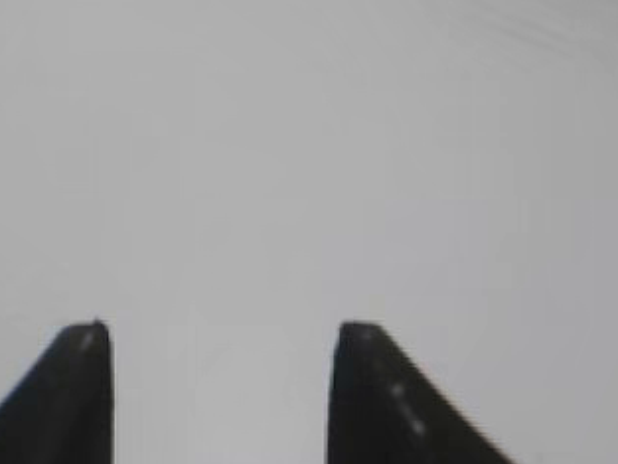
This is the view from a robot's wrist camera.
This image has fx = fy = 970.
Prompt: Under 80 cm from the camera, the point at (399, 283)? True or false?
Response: True

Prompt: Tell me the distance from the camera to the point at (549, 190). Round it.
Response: 39 cm

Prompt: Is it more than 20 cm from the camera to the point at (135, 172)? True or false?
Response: True

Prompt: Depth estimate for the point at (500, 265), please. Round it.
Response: 37 cm

